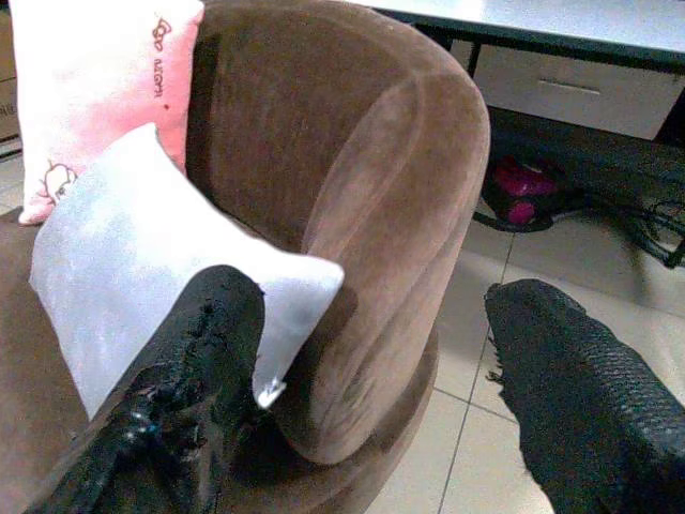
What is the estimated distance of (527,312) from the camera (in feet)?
0.283

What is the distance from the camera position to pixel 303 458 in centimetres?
49.7

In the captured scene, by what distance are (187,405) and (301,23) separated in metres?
0.712

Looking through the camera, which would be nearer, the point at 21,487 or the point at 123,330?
the point at 123,330

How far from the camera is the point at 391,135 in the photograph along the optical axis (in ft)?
1.559

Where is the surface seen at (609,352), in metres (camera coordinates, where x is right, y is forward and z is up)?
(0.041, 0.067, -0.015)

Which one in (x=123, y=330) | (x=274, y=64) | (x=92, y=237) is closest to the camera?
(x=123, y=330)

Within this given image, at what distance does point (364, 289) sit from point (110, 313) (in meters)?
0.229

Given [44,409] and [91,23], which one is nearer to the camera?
[44,409]

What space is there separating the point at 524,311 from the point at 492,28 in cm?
69.7

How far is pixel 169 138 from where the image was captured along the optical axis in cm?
71.5

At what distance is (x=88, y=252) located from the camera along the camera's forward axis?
43.1cm

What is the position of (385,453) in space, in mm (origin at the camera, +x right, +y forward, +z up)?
(55, 559, -256)

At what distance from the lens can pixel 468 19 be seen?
0.674 meters

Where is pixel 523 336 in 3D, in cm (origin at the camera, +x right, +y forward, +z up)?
(3.6, 8.7, -1.7)

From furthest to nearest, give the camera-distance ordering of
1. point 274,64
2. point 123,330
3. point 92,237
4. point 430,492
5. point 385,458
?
1. point 430,492
2. point 274,64
3. point 385,458
4. point 92,237
5. point 123,330

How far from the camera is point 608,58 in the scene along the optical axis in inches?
24.99

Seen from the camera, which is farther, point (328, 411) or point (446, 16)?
point (446, 16)

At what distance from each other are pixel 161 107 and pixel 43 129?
0.179 metres

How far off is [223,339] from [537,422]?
0.193 feet

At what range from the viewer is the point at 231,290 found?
0.286 feet

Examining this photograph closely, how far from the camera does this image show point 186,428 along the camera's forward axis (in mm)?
61
